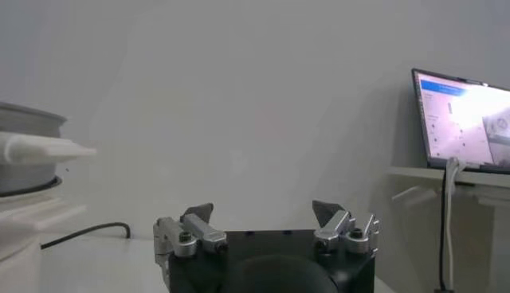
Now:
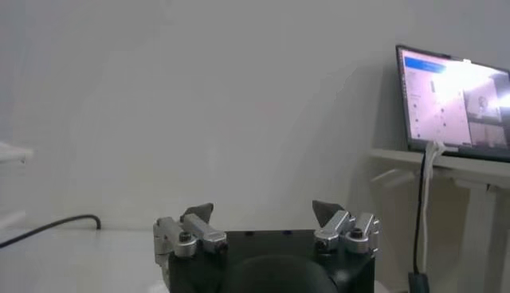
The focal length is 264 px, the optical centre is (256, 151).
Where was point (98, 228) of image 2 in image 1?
[127, 237]
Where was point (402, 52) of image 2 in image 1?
[418, 75]
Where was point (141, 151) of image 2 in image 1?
[170, 164]
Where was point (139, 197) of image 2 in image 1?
[166, 208]
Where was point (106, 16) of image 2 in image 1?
[147, 42]
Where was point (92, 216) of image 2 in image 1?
[122, 225]
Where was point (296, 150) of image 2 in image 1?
[316, 167]
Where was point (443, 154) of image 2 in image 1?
[464, 169]
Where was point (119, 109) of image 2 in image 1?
[153, 124]
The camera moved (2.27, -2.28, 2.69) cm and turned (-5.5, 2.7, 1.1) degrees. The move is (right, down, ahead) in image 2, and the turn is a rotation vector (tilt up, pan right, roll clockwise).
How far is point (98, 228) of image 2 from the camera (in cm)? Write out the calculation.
Same point in image 1: (127, 237)
Lens distortion: small
With the camera's turn undone = (127, 237) rotated by (5.5, -2.7, -1.1) degrees = (116, 214)
Shift in x = 116 - 98 = 18 px
Pixels from centre = 116 - 256 = -140 px
Depth = (focal length * move right - pixels from centre * move ahead) / shift = (264 * 2.27 - (-140) * 2.69) / 18 = (599.28 - (-376.6)) / 18 = 975.88 / 18 = 54.2 cm
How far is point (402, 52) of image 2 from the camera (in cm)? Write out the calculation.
Same point in image 1: (418, 75)
Lens distortion: small
With the camera's turn undone = (418, 75) rotated by (5.5, -2.7, -1.1) degrees = (405, 46)
Shift in y = 46 - 52 = -6 px, too small to triangulate
Estimated depth ~ 60.8 cm
